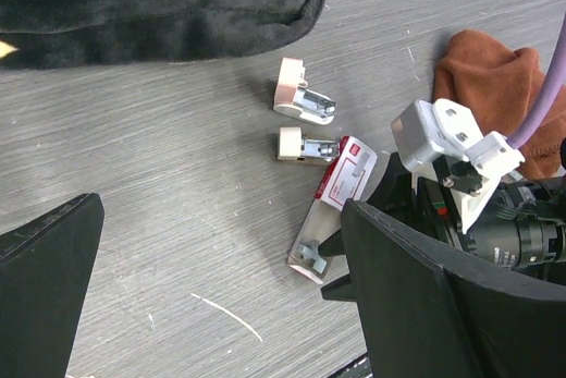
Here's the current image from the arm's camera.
The separation between the fingertips and the rust-brown cloth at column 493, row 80 measures 16.4 in.
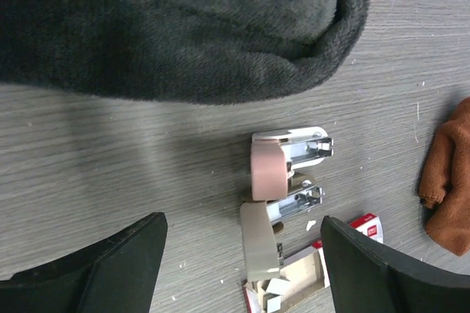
The separation between the fingertips and the rust-brown cloth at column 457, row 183 measures 9.8 in.
